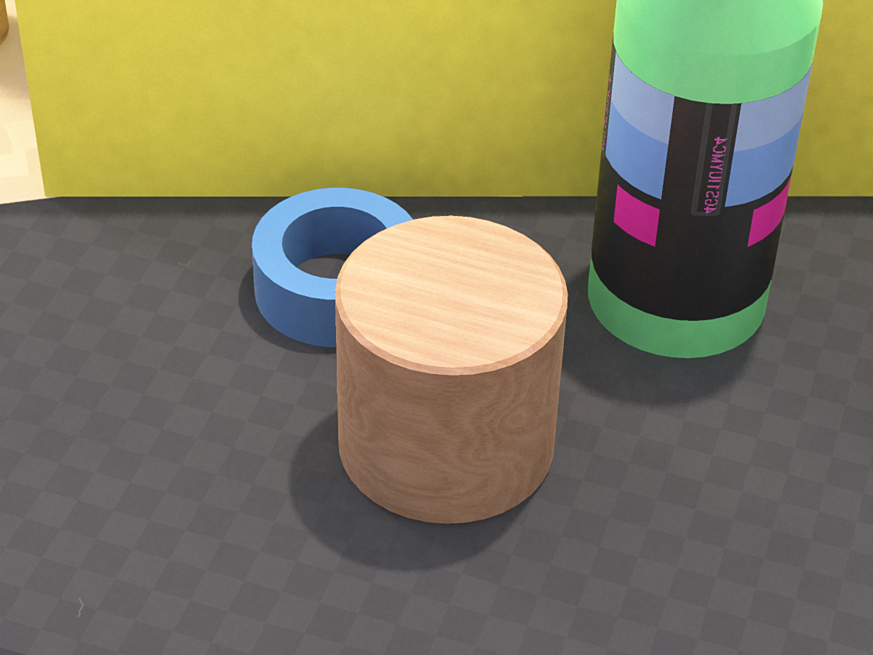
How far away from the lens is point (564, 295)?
50.1 centimetres

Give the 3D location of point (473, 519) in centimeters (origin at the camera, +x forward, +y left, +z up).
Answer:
(52.0, -1.0, -5.1)

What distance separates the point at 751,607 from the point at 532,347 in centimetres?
9.0

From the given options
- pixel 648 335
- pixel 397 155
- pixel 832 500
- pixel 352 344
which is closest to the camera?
pixel 352 344

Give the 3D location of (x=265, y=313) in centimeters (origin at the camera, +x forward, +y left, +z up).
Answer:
(57.4, 5.0, 0.4)

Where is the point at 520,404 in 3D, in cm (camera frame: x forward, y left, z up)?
(49.6, -2.1, -2.0)

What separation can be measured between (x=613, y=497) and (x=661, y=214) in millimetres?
78

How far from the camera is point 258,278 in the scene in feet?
1.867

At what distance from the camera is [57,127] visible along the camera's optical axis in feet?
1.954

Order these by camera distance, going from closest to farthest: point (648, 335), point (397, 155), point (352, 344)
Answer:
point (352, 344), point (648, 335), point (397, 155)

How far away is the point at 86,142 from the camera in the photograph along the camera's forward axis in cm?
60.0

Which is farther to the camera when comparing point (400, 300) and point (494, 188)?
point (494, 188)

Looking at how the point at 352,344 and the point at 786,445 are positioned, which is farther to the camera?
the point at 786,445

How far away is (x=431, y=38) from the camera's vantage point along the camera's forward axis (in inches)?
22.67

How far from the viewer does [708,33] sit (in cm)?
49.2

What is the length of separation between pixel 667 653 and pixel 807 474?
75 millimetres

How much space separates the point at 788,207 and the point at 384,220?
132mm

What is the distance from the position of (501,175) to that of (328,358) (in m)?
0.090

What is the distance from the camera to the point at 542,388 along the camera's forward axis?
0.501 metres

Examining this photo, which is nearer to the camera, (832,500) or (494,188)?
(832,500)

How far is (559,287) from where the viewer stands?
0.502 m

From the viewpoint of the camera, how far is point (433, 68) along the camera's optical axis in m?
0.584

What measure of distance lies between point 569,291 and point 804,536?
0.111m
